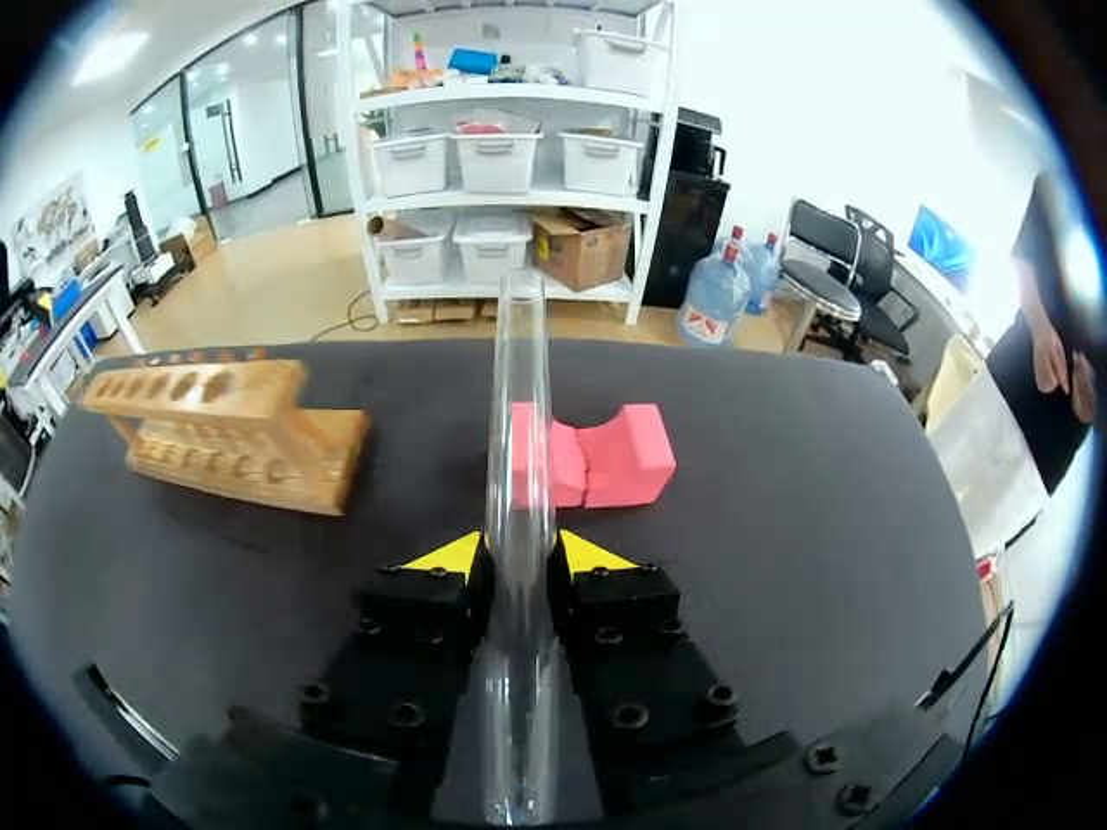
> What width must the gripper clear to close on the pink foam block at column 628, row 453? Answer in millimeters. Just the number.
46
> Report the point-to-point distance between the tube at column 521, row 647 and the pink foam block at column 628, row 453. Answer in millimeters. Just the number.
110
